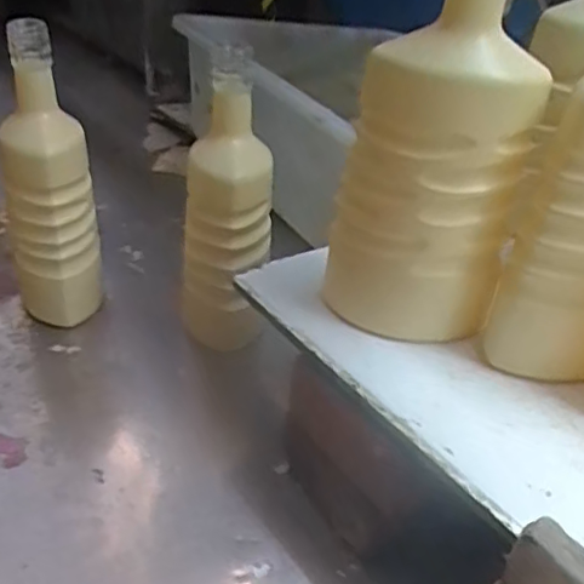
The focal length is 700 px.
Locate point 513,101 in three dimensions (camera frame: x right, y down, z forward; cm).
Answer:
(11.7, -10.1, 38.7)

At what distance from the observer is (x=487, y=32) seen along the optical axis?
0.39 m

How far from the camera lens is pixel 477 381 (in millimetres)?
437

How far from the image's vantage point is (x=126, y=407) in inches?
22.27

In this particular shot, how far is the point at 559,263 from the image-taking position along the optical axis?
40.2cm

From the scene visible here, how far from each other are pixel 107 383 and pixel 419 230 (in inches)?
12.19

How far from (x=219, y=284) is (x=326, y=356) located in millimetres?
155

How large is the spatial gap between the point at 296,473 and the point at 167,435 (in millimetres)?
108

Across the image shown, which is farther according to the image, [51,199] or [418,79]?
[51,199]

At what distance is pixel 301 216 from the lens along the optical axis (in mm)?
764

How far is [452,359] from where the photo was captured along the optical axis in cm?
45.4

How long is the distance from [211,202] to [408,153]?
21.1 cm

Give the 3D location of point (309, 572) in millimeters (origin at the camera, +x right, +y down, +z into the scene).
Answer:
(12, 186, 453)

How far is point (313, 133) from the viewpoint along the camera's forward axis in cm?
64.9

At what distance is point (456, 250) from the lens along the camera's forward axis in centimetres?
43.1

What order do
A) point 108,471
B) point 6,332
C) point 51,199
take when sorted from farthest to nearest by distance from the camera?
point 6,332, point 51,199, point 108,471

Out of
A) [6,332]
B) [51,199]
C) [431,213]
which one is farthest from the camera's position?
[6,332]

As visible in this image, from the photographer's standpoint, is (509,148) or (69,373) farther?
(69,373)

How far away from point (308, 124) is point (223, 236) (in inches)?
5.33

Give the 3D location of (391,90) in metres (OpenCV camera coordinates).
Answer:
(0.055, -0.111, 0.397)

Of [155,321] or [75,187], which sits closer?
[75,187]

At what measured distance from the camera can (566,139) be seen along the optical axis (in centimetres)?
38.3

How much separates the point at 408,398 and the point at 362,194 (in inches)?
5.01
